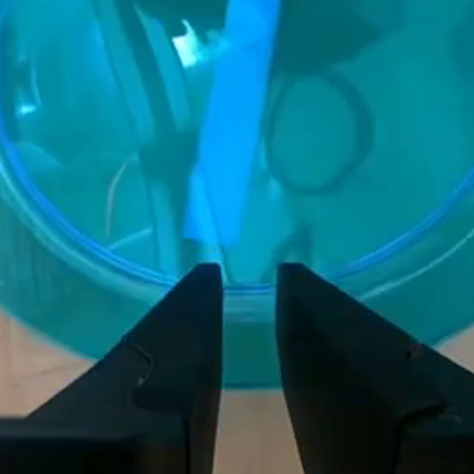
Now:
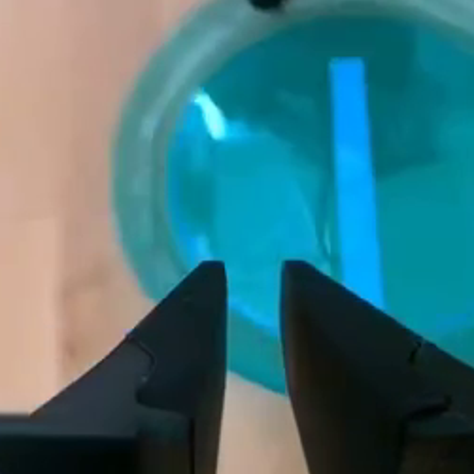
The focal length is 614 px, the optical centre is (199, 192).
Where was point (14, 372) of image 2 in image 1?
out of view
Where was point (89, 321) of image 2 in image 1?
out of view
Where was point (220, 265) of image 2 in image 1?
on the gripper
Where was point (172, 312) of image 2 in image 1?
on the gripper
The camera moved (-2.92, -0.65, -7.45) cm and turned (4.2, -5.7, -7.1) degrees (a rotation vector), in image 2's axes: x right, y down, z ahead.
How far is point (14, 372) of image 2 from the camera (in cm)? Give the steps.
In image 1: out of view, so can't triangulate
Depth by eye ≈ 21.3 cm
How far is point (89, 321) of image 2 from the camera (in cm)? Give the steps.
In image 1: out of view, so can't triangulate
Depth by eye ≈ 21.4 cm
